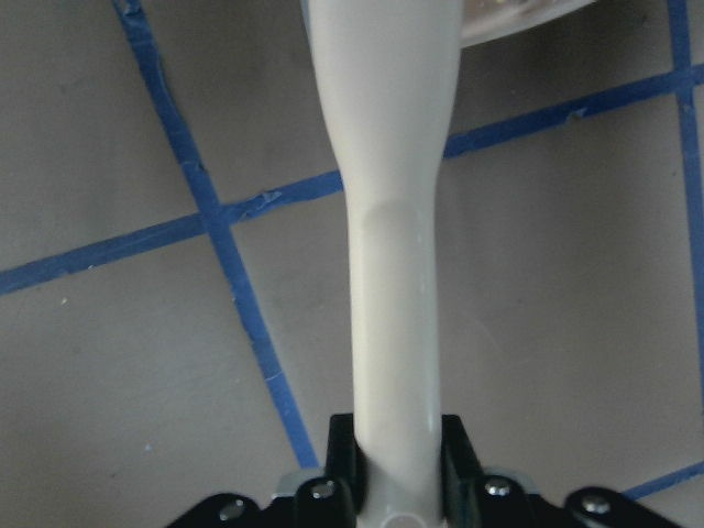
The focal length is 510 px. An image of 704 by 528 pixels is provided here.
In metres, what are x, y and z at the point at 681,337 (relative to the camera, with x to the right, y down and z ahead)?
(0.185, 0.040, 0.289)

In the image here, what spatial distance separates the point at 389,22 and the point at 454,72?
0.020 m

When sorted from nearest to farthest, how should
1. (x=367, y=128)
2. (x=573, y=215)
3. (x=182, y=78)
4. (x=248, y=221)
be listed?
(x=367, y=128), (x=182, y=78), (x=248, y=221), (x=573, y=215)

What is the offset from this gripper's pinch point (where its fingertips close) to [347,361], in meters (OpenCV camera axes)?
(-0.016, -0.009, 0.099)

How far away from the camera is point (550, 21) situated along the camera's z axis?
0.230m

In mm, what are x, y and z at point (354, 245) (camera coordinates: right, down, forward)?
(0, -5, 126)

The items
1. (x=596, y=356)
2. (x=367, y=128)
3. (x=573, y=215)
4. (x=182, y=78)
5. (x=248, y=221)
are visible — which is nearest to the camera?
(x=367, y=128)

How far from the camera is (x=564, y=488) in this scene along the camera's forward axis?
1.002 feet

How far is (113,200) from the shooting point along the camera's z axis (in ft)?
0.723

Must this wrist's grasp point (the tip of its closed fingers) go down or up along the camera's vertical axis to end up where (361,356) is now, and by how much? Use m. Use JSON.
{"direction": "up", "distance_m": 0.035}

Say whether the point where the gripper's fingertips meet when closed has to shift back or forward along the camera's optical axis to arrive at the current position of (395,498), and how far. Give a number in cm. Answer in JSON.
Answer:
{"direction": "back", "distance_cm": 3.4}

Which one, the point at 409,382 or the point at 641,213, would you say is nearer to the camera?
the point at 409,382

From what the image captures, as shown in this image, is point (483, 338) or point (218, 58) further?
point (483, 338)

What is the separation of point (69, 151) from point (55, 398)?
0.381ft

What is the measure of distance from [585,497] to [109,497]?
241 mm

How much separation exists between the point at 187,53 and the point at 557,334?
227 mm

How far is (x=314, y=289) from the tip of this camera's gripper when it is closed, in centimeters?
10.2

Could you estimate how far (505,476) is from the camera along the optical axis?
0.117m

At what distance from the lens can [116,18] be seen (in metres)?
0.202

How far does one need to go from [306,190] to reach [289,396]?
105 millimetres

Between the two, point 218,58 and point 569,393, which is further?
point 569,393

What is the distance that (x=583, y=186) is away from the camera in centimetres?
25.4

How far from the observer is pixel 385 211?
0.121 metres

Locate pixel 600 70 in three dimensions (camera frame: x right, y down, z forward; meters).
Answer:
(0.115, -0.092, 0.240)

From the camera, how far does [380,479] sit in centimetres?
12.7

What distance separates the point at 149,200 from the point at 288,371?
104mm

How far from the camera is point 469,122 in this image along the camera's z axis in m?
0.236
